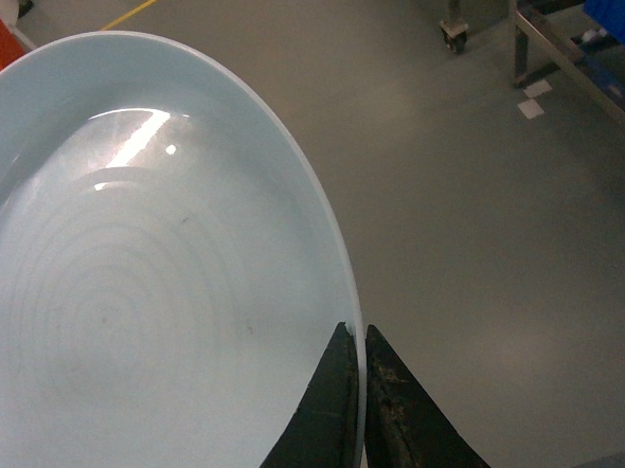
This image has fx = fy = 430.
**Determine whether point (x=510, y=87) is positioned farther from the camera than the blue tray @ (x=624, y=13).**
Yes.

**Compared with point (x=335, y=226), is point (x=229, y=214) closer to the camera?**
No.

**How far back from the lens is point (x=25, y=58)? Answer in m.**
0.137 meters.

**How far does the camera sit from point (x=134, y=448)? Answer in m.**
0.127 meters.

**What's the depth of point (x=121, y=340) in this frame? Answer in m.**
0.134 meters.

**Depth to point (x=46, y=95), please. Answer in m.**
0.145 meters.

